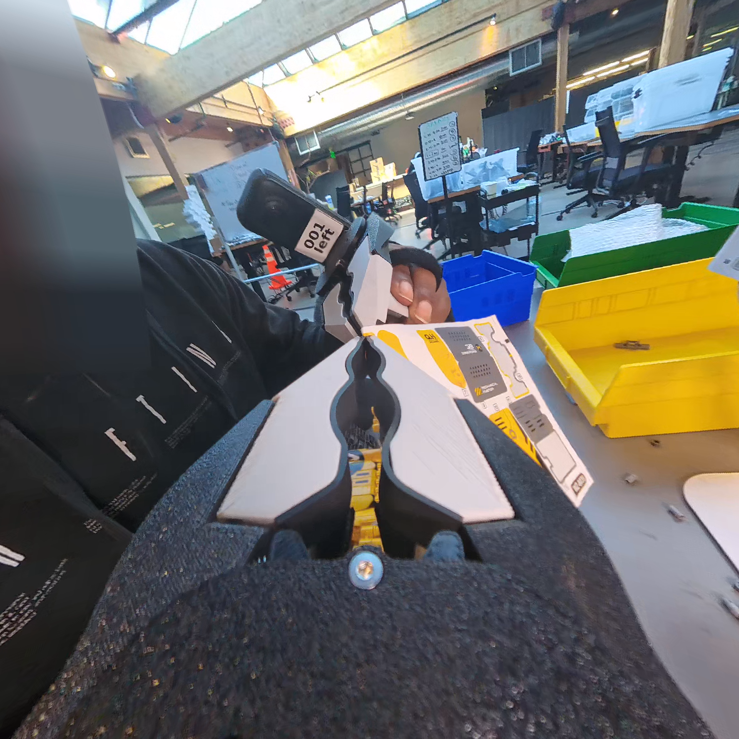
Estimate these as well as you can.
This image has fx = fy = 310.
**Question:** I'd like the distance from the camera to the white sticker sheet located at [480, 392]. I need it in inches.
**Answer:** 6.4 inches

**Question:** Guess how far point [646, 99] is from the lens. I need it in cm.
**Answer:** 283.5 centimetres

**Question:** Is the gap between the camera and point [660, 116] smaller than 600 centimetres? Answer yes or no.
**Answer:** Yes

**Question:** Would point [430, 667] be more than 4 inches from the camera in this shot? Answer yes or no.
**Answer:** No

